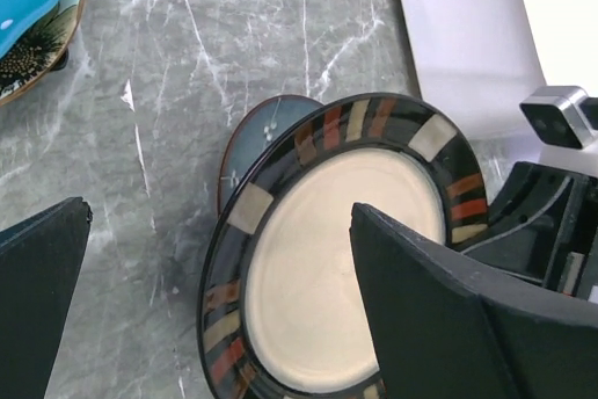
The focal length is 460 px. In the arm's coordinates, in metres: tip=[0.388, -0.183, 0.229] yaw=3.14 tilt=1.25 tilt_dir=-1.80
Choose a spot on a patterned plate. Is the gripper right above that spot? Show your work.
Patterned plate: at (399, 124)
Where the gripper would land: (63, 254)
Error right in the image ≈ 0.144 m
Error up in the image ≈ 0.072 m
Image right, in the arm's axes = (cos(yaw), sin(yaw)) = (cos(3.14), sin(3.14)) = (-1.000, 0.002)
Image up, in the arm's axes = (-sin(yaw), cos(yaw)) = (-0.002, -1.000)
Move = error right × image right + error up × image up = 0.144 × (-1.000, 0.002) + 0.072 × (-0.002, -1.000) = (-0.144, -0.072) m
Target = tip + move = (0.388, -0.183) + (-0.144, -0.072) = (0.244, -0.255) m
Distance to move = √((-0.144)² + (-0.072)²) = 0.161 m
Lined up (within 0.02 m)? 0.161 ≥ 0.02, so no
